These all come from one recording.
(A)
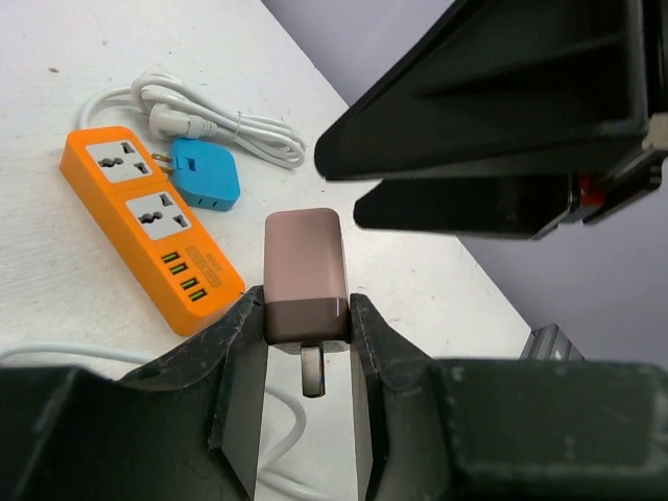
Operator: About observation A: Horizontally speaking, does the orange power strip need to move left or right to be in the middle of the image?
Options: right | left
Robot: right
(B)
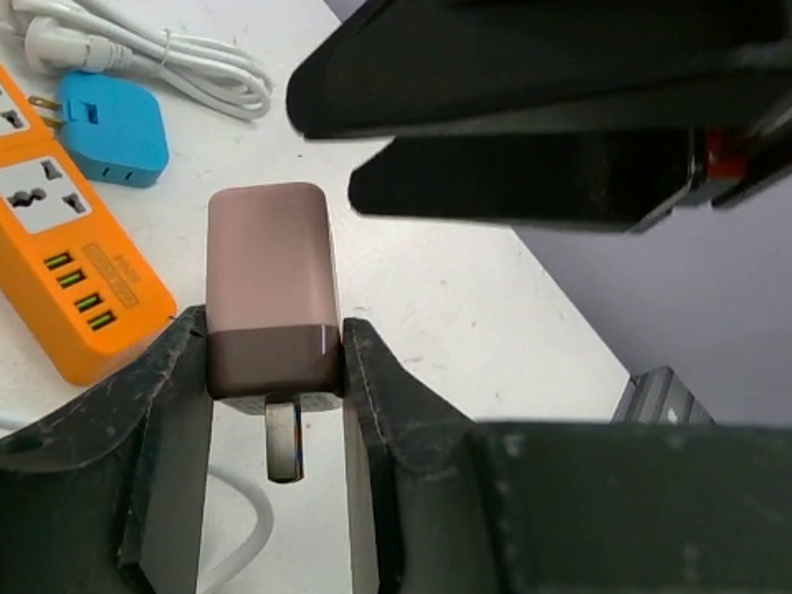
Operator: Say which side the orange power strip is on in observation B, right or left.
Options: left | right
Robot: left
